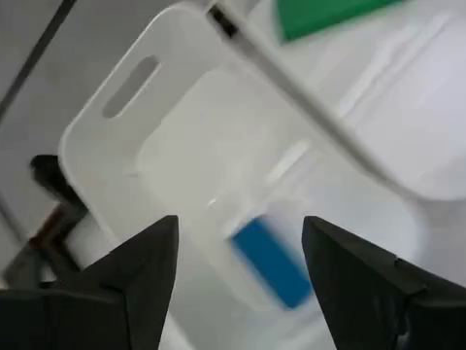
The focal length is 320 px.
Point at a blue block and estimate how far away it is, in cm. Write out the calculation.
Location: (270, 262)
Endpoints: (244, 227), (303, 300)
Size in pixels = sqrt((303 - 244)**2 + (300 - 227)**2) = 94 px
Real size ~ 6.5 cm
Depth = focal length * real size / size in pixels = 320 * 6.5 / 94 = 22.1 cm
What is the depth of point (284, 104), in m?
0.241
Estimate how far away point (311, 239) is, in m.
0.096
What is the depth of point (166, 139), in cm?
27.9
